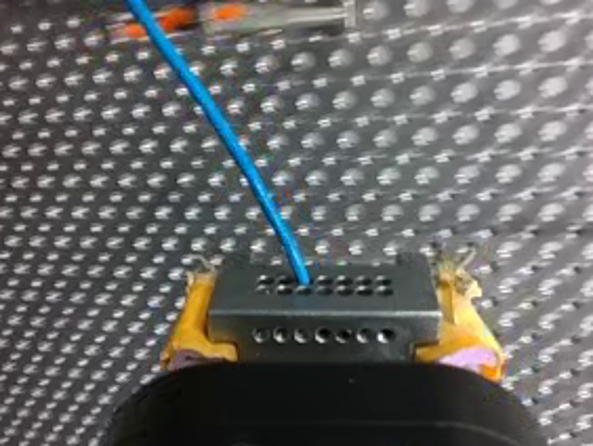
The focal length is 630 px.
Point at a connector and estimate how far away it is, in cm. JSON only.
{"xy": [320, 295], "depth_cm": 12.2}
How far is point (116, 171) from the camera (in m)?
0.382
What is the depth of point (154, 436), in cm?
7.6
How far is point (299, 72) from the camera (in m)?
0.325
